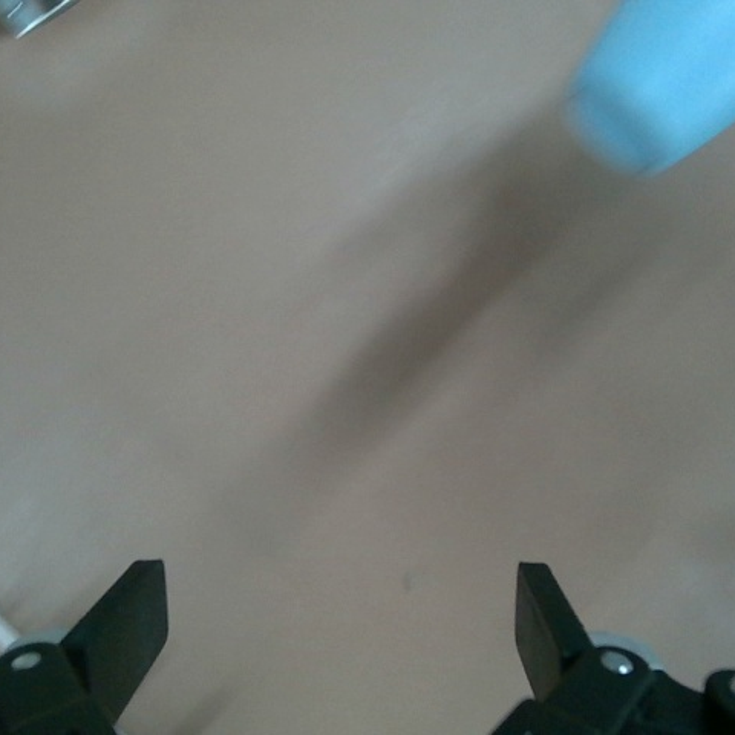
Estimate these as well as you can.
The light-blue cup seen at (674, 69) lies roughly 33 centimetres from the fingertips.
